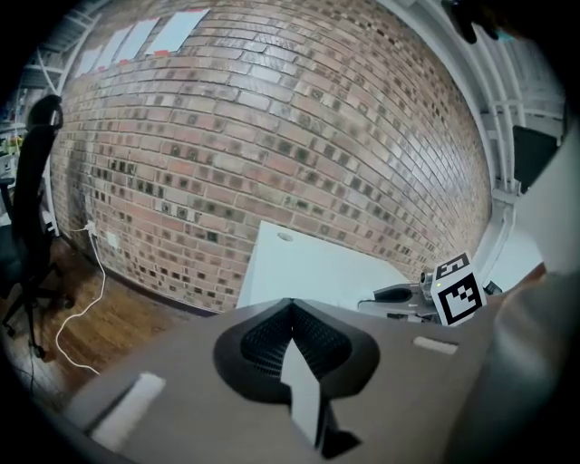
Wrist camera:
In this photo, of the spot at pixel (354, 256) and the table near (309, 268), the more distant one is the spot at pixel (354, 256).
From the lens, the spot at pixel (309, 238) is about 557 mm away.
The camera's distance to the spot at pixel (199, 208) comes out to 478 mm.
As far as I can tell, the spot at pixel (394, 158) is 496 mm from the camera.
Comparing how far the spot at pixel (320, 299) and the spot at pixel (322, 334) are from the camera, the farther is the spot at pixel (320, 299).
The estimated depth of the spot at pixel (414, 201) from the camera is 606 mm.
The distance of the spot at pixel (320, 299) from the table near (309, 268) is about 99 mm.
